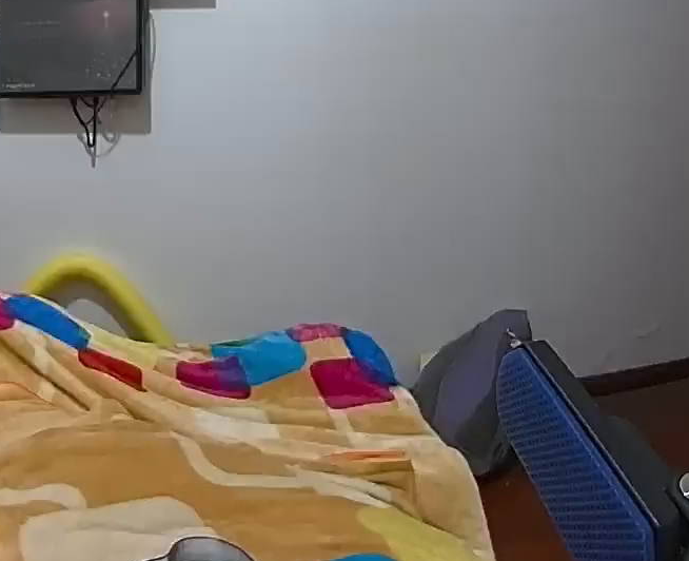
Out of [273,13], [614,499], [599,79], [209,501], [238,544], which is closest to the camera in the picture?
[614,499]

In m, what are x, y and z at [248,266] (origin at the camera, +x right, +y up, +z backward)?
(-0.260, 0.038, -1.752)

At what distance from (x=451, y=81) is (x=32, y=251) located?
49.07 inches

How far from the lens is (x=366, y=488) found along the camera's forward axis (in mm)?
695

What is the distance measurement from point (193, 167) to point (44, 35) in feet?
1.708

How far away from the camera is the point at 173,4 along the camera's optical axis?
152.8 cm

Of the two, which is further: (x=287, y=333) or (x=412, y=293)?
(x=412, y=293)

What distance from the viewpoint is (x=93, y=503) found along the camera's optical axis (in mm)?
555

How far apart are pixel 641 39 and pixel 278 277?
1.343 m

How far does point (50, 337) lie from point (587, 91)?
1621mm

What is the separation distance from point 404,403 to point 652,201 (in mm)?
1427

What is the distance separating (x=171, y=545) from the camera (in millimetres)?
530

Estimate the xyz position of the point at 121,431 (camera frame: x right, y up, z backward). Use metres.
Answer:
(-0.228, -0.166, -0.652)

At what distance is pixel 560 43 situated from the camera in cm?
176.0

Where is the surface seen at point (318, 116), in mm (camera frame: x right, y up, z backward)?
(-64, 429, -1679)

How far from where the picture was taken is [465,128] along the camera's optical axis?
5.794 ft

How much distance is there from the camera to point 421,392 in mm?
1785

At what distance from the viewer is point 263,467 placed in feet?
2.182

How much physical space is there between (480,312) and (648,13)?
108.1cm

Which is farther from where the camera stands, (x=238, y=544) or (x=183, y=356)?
(x=183, y=356)

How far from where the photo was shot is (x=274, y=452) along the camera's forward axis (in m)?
0.821

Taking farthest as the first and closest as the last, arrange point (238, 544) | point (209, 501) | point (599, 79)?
point (599, 79) > point (209, 501) > point (238, 544)

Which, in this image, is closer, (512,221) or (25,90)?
(25,90)
